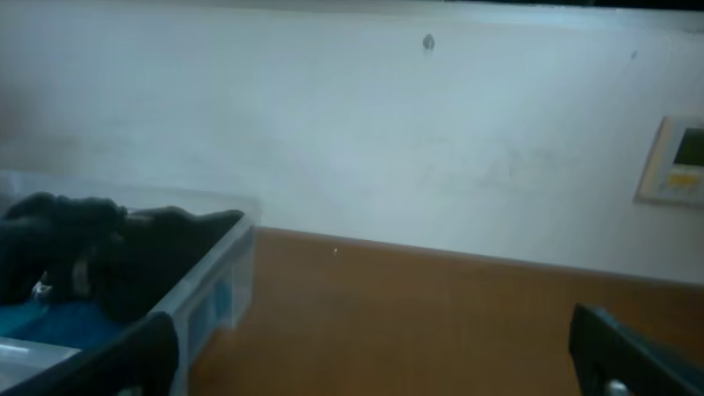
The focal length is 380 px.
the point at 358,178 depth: 637 mm
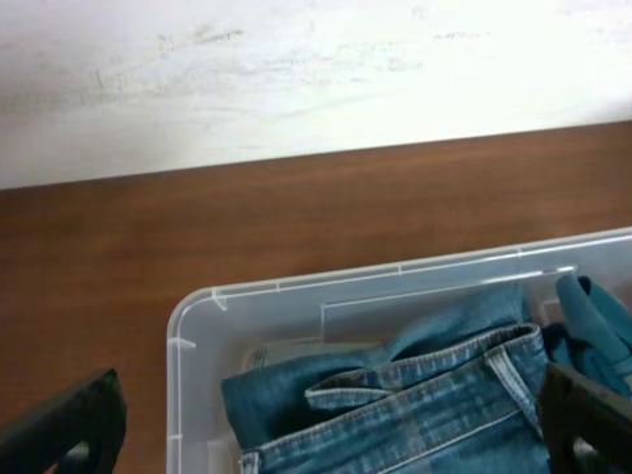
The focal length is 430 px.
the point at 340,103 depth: 410 mm
